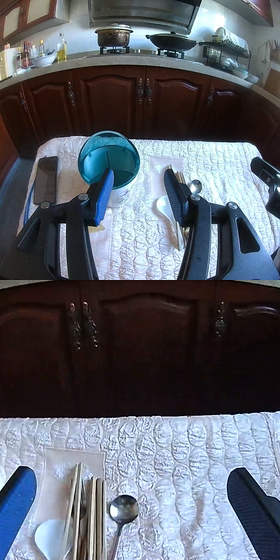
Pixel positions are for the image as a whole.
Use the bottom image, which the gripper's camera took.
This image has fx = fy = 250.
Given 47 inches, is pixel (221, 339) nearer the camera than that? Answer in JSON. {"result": true}
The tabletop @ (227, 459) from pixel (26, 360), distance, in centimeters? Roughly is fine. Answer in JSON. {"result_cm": 67}
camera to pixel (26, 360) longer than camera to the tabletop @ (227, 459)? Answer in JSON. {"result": true}
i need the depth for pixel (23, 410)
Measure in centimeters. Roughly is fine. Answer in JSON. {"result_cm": 86}
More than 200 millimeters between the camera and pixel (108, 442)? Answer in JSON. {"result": true}
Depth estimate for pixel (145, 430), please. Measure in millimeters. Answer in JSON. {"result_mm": 400}
